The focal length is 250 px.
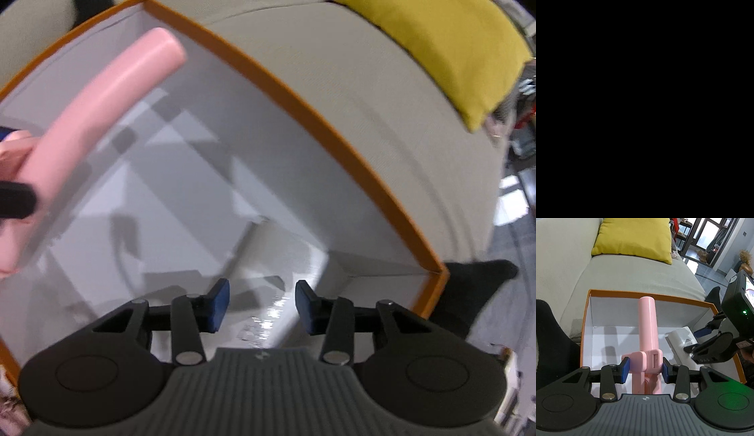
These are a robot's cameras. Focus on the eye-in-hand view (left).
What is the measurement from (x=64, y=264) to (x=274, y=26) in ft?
1.487

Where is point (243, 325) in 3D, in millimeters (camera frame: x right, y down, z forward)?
(-17, 87, 207)

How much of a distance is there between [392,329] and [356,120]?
29.5 centimetres

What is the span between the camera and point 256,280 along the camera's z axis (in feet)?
0.711

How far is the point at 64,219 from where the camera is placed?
19.0cm

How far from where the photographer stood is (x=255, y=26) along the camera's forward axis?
319 millimetres

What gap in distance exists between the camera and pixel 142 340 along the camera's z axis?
0.067 meters

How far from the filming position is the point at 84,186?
201 mm

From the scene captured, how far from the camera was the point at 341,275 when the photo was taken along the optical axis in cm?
23.4

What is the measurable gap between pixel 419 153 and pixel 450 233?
0.126m

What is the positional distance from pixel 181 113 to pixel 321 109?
0.168 meters

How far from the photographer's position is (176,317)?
76 mm

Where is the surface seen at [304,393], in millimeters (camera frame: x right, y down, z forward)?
(9, 36, 44)

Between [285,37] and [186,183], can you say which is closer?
[186,183]

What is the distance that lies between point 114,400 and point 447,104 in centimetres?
59.7

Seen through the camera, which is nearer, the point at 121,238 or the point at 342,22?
the point at 121,238

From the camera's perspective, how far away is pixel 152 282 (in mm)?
200

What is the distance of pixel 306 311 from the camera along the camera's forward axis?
9.8 centimetres

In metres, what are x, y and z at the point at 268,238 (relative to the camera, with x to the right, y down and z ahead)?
(0.005, 0.013, 0.226)

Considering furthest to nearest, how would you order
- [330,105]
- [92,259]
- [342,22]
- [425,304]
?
[342,22]
[330,105]
[92,259]
[425,304]

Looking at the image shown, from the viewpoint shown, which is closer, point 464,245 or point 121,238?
point 121,238

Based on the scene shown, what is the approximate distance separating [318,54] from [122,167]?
1.055 feet

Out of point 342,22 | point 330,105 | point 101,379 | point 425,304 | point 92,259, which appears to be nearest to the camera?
point 101,379
